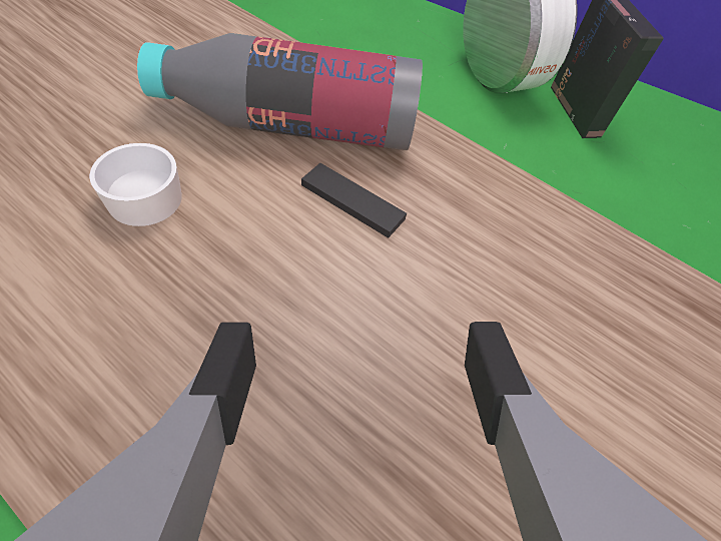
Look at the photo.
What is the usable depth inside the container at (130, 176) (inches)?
0.6
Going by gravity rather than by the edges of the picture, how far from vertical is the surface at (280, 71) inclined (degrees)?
55
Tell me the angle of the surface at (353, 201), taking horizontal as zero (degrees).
0
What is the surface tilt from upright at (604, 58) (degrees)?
0
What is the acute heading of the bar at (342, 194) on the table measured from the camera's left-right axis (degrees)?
35
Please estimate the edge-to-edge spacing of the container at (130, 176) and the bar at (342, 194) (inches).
2.6
